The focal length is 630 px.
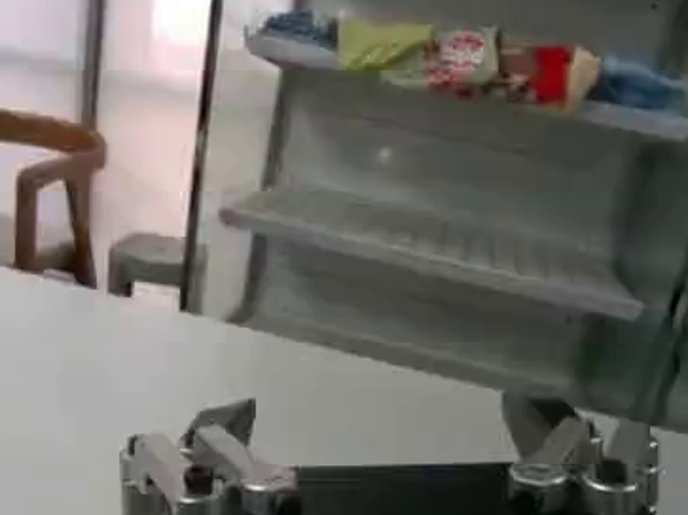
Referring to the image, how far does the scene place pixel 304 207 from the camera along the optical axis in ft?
4.943

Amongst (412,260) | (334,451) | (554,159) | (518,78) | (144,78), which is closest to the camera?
(334,451)

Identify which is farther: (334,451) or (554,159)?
(554,159)

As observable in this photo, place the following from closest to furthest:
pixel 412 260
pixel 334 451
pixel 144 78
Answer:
1. pixel 334 451
2. pixel 412 260
3. pixel 144 78

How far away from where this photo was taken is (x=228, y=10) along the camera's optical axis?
3.929 feet

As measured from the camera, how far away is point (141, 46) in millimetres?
1961

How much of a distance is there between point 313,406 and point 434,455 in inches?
4.29

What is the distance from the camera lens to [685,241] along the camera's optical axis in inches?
44.50

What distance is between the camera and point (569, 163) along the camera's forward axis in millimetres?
1531

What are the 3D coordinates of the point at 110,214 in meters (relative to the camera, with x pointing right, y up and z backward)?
(-0.770, 0.139, -2.112)

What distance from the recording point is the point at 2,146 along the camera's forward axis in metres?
2.061

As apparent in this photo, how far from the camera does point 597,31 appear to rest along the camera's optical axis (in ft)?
4.837

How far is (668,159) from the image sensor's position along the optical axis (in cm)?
135.7

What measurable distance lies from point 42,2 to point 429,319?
154.6 centimetres

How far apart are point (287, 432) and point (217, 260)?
3.312ft

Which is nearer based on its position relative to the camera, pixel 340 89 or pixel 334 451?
pixel 334 451

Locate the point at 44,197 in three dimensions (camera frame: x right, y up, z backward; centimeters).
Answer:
(-96.2, 19.0, -205.8)

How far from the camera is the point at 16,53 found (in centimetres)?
207.8

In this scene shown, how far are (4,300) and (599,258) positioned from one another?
133.7 cm

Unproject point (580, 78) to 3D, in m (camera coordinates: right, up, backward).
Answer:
(0.434, 0.327, -1.142)

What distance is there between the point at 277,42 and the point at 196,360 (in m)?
0.879

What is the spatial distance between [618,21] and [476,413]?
4.098ft
